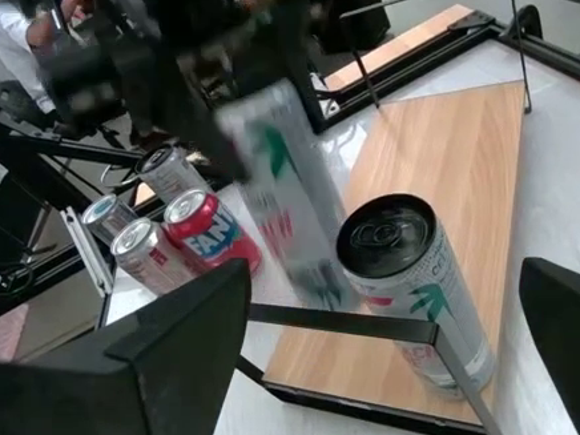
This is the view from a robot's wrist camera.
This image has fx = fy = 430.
(1) In a straight line, how far is the slim can near (280,189) from the fingertips in centimeters? Digits only.
Solution: 14.3
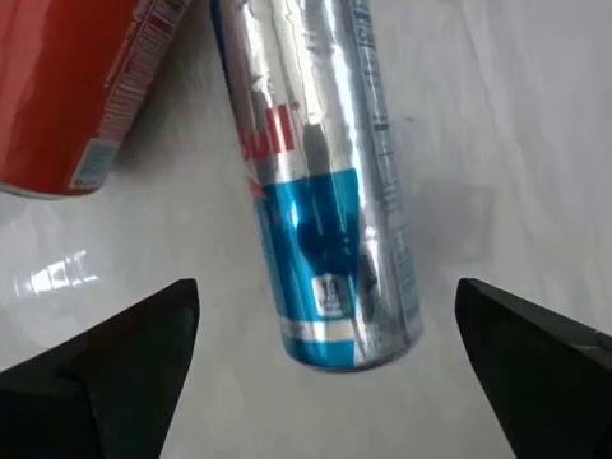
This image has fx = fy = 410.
(2) In a straight line, how far is the silver-and-blue can from the fingertips in centimeters? Digits only.
Solution: 3.7
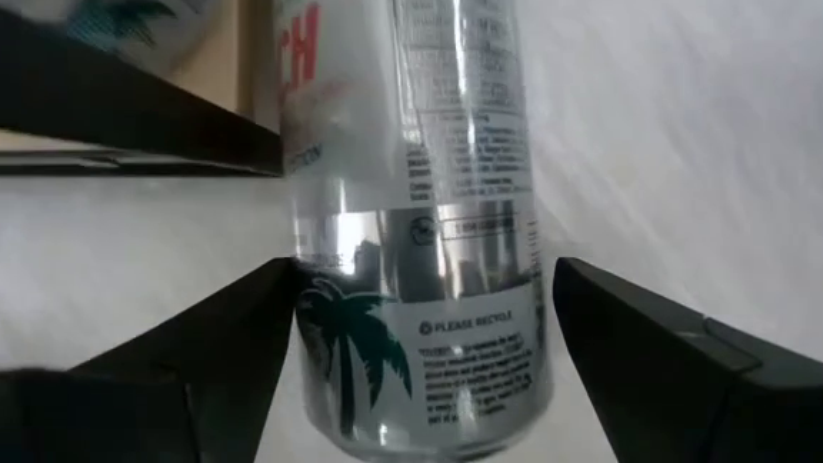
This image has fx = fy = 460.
(3) In a straight line, how far is the black frame bar near (103,107) from the fingertips in centimeters? Digits only.
Solution: 7.6
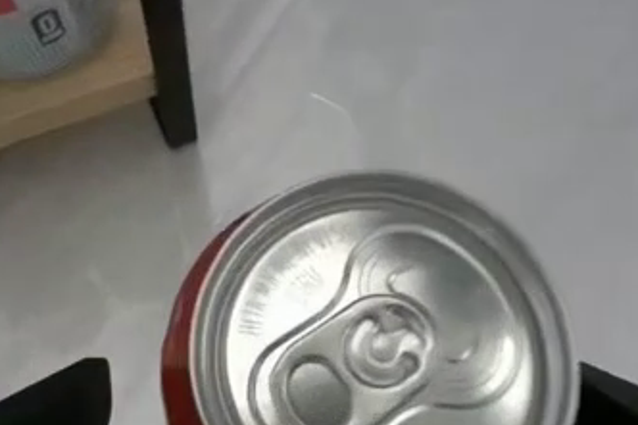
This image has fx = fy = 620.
(4) In a straight line, how far is the red can near (371,385) from the fingertips in centimeters? Digits only.
Solution: 3.0
